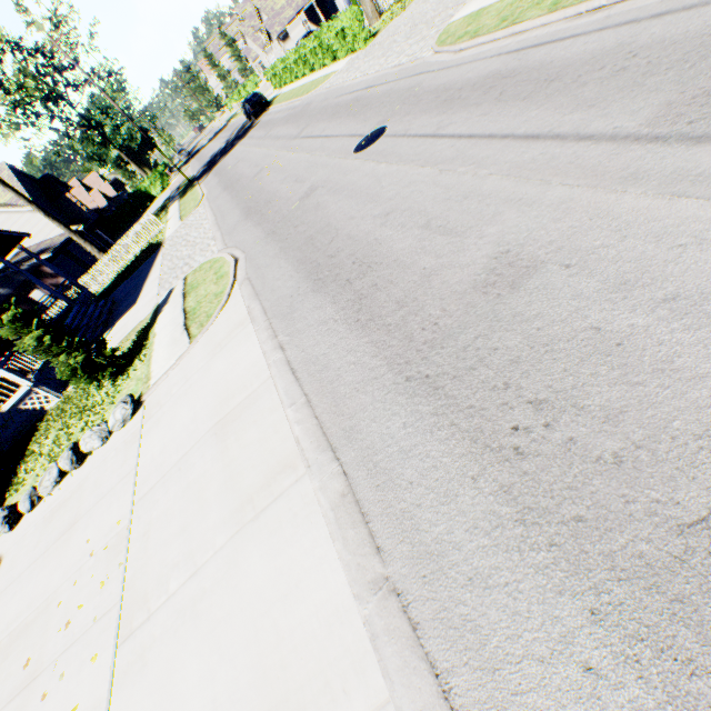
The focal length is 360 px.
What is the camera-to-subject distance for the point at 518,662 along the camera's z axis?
7.35 feet

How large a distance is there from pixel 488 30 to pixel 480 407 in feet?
36.6

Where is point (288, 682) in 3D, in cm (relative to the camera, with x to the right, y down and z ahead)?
(-55, 268, 291)

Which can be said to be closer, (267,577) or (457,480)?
(457,480)

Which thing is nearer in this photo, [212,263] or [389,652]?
[389,652]

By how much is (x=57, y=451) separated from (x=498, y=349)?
12014 millimetres

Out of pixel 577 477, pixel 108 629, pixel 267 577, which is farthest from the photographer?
pixel 108 629

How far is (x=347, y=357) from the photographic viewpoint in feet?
16.4

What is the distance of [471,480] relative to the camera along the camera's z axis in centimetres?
305

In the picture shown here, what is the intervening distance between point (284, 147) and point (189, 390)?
14278 mm

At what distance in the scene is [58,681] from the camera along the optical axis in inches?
179

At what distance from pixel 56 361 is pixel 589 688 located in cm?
1228

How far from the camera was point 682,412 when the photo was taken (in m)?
2.50

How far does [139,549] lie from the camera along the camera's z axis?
5176mm

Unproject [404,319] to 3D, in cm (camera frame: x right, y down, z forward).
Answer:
(66, -48, 476)

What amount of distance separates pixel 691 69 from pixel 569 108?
4.53 feet

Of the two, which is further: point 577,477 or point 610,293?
point 610,293

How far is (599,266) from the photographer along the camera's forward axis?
3.56 metres

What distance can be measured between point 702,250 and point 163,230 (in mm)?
28024

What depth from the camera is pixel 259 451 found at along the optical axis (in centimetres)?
483

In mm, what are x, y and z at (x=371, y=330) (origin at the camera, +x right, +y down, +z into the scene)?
(228, -353, 5027)

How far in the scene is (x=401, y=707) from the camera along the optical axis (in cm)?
244

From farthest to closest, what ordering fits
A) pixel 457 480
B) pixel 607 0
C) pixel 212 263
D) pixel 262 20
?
pixel 262 20 → pixel 212 263 → pixel 607 0 → pixel 457 480
